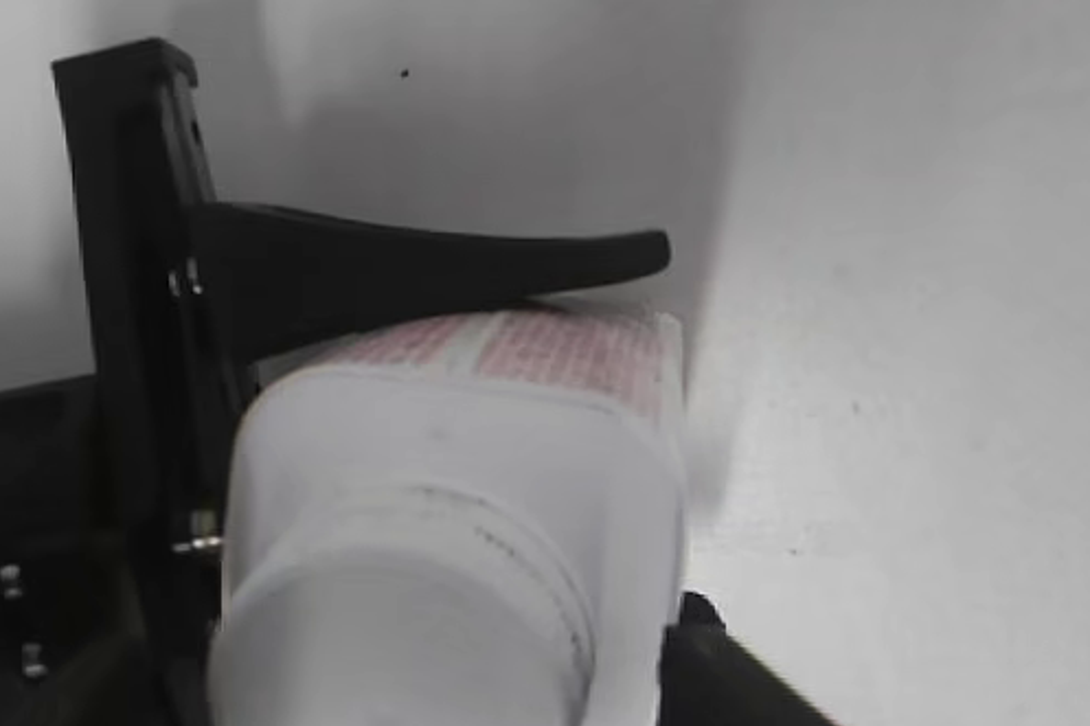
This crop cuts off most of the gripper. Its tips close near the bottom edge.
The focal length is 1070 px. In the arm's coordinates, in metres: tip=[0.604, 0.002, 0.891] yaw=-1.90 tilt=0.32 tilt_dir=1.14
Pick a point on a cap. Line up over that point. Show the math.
Cap: pixel (402, 702)
Spot straight below the gripper: (406, 711)
Gap right in the picture ≈ 0.004 m
Gap up in the picture ≈ 0.010 m
Picture right, in the arm's axes = (cos(yaw), sin(yaw)) = (cos(-1.90), sin(-1.90)) = (-0.323, -0.946)
Picture up, in the arm's axes = (-sin(yaw), cos(yaw)) = (0.946, -0.323)
Move = gap right × picture right + gap up × picture up = 0.004 × (-0.323, -0.946) + 0.010 × (0.946, -0.323) = (0.008, -0.007) m
New position = tip + move = (0.604, 0.002) + (0.008, -0.007) = (0.612, -0.005) m
Length of the move = √(0.008² + (-0.007)²) = 0.011 m
Already lined up (within 0.02 m)? 0.011 < 0.02, so yes
